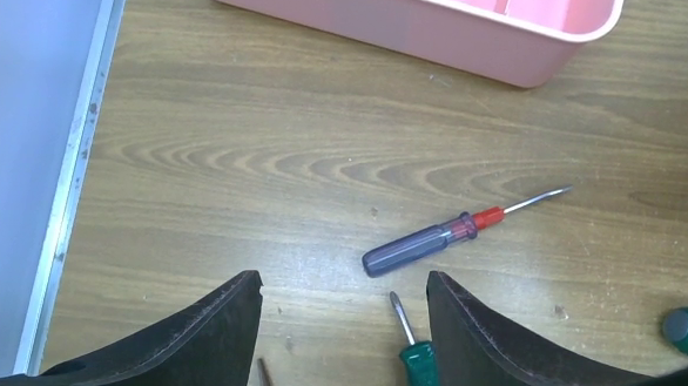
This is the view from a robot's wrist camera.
### Is the purple screwdriver near (417, 245) in the direction the gripper goes when it moves right in the camera image?
A: yes B: no
A: yes

### Is the statement 'the short green screwdriver near (423, 384) is to the left of the gripper, as the camera sees it' false or true?
A: false B: true
A: false

